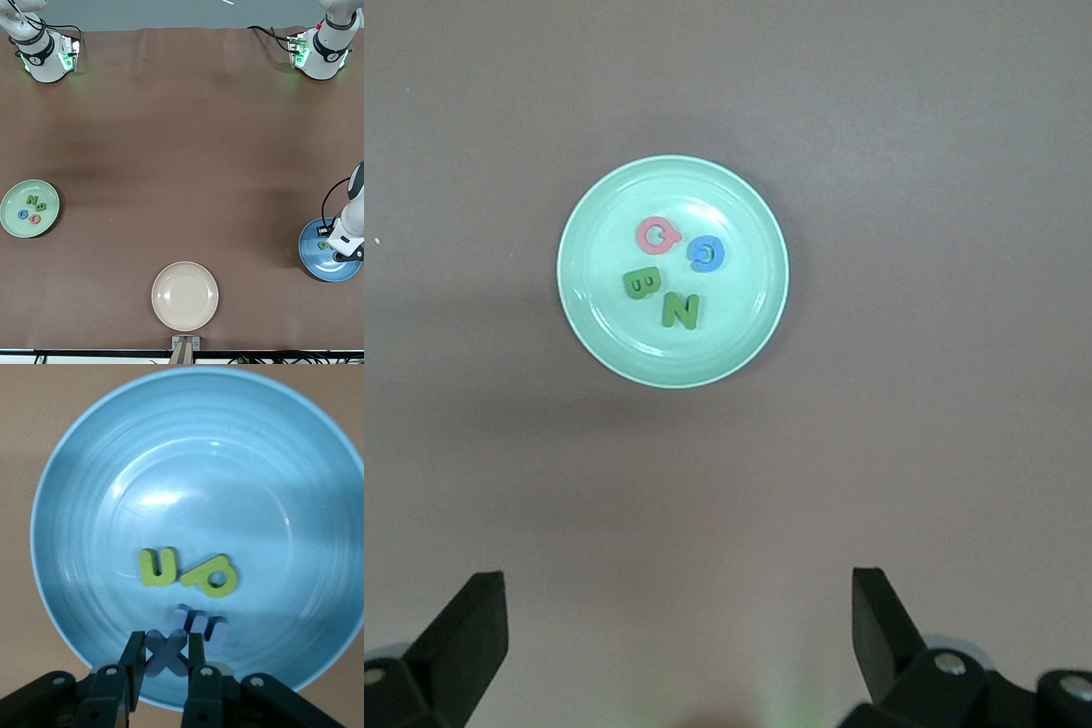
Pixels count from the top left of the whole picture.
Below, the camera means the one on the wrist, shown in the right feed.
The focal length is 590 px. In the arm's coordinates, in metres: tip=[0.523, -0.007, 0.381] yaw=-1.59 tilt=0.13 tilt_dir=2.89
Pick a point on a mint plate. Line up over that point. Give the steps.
Mint plate: at (715, 356)
Going straight down, the gripper lands at: (713, 333)
Gap right in the picture ≈ 0.001 m
Gap up in the picture ≈ -0.020 m
Picture right, in the arm's axes = (cos(yaw), sin(yaw)) = (cos(-1.59), sin(-1.59)) = (-0.019, -1.000)
Picture up, in the arm's axes = (-sin(yaw), cos(yaw)) = (1.000, -0.019)
Move = gap right × picture right + gap up × picture up = 0.001 × (-0.019, -1.000) + (-0.020) × (1.000, -0.019) = (-0.020, -0.001) m
Goal = tip + move = (0.523, -0.007) + (-0.020, -0.001) = (0.503, -0.008) m
Distance to move = √((-0.020)² + (-0.001)²) = 0.02002 m
Lined up already (within 0.02 m)? 0.02002 ≥ 0.02, so no
